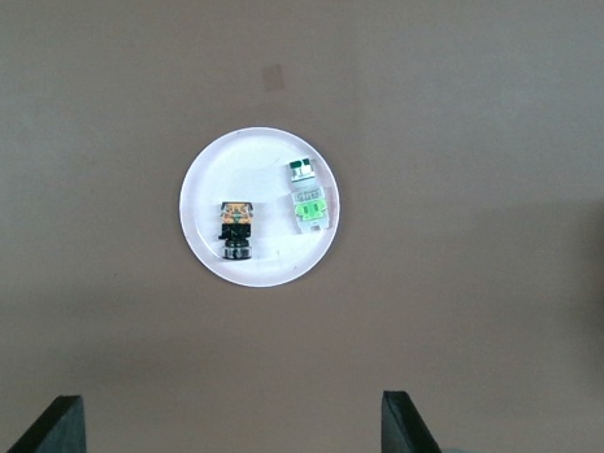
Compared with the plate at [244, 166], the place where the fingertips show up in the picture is lower.
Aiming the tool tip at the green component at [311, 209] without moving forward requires 0.058 metres right and 0.032 metres up.
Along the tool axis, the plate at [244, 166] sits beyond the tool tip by 0.439 metres.
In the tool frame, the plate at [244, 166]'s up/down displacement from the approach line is 0.080 metres up.
